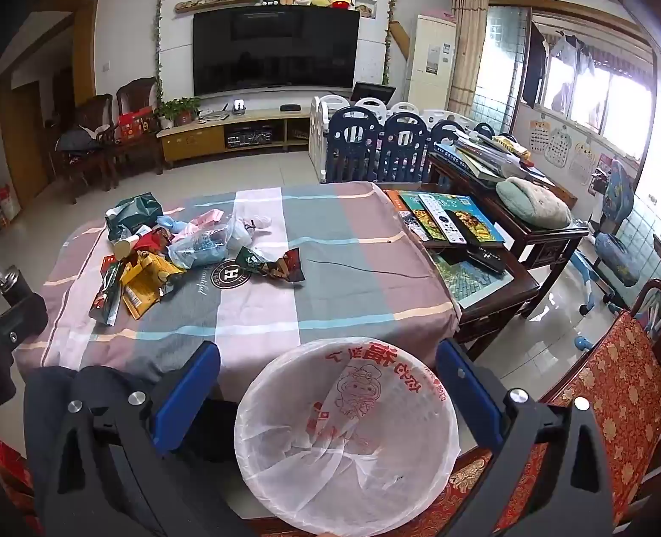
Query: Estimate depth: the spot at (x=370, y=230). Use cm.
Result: Approximately 59.4 centimetres.
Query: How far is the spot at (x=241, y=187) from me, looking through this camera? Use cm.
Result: Approximately 178.9 centimetres.
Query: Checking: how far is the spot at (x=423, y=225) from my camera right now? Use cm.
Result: Approximately 57.9 centimetres.
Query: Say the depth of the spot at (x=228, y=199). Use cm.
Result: Approximately 67.2 centimetres.
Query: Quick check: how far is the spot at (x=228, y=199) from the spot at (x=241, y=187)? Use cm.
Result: Approximately 124.3 centimetres.
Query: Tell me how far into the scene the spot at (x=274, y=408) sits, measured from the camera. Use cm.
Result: Approximately 34.0 centimetres.
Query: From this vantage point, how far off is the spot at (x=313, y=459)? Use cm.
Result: Approximately 37.6 centimetres.
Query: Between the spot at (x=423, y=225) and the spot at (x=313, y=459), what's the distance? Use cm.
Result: Approximately 54.4 centimetres.
